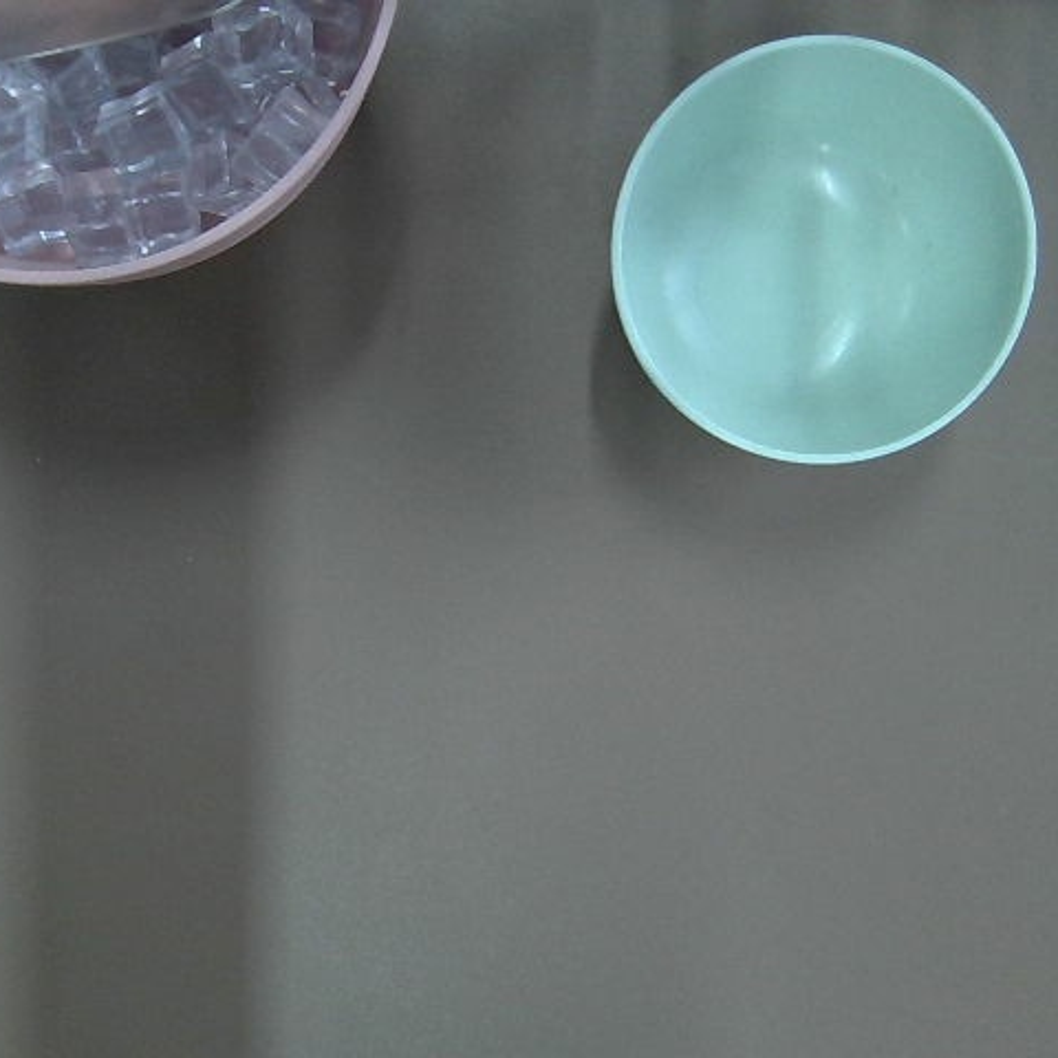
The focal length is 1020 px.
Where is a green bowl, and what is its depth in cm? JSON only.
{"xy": [821, 245], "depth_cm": 37.5}
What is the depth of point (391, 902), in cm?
38.6
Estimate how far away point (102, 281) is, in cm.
29.4
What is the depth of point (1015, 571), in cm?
38.5
